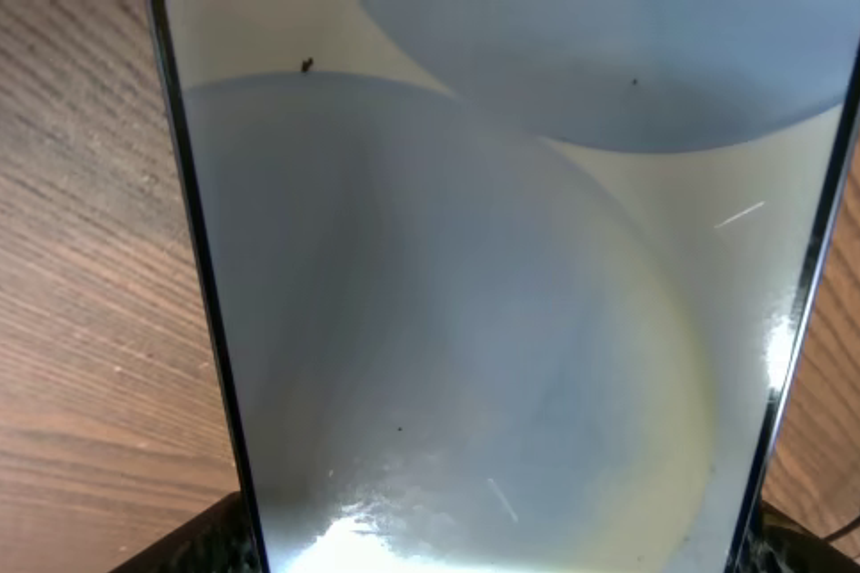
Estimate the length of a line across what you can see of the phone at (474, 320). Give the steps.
Physical size ≈ 7.5 cm
Edges: (209, 320), (805, 320)
Size in the image = 805 - 209 = 596 px
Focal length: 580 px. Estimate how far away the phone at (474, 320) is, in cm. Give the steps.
Distance = focal length × physical size / size in the image = 580 × 7.5 / 596 = 7.3 cm
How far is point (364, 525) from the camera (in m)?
0.085
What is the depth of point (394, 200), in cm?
6.8
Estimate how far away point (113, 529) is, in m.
0.239
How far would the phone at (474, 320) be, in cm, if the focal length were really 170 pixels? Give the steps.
Distance = focal length × physical size / size in the image = 170 × 7.5 / 596 = 2.1 cm
